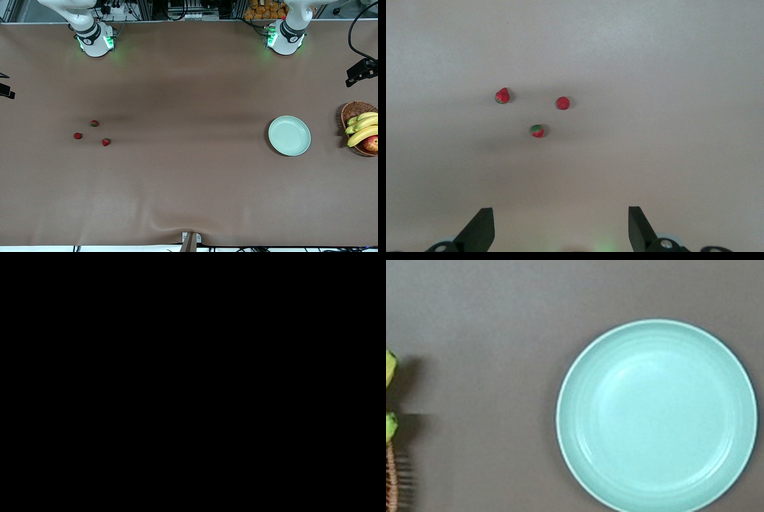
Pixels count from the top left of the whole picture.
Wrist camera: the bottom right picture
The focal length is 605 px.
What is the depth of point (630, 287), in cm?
60.2
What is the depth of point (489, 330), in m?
0.61
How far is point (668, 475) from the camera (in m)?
0.62
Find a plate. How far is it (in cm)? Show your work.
Position in the image: (657, 421)
Opposite edges: (556, 419), (757, 419)
Apparent span = 757 - 556 = 201 px
Actual span ≈ 19.9 cm
Depth = focal length · actual span / apparent span = 605 · 19.9 / 201 = 59.9 cm
